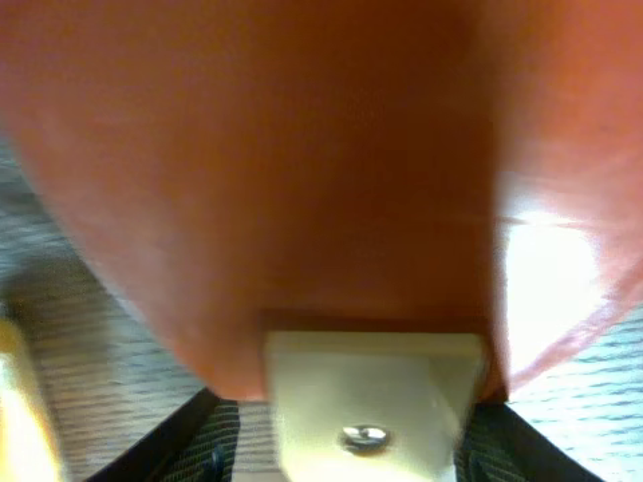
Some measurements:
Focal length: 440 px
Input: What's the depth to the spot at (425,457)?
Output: Roughly 8.0 centimetres from the viewpoint.
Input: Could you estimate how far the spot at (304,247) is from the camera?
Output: Approximately 7.0 centimetres.
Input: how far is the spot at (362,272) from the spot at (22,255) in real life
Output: 6.2 centimetres
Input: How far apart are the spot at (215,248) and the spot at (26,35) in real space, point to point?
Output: Roughly 3.7 centimetres in a straight line.
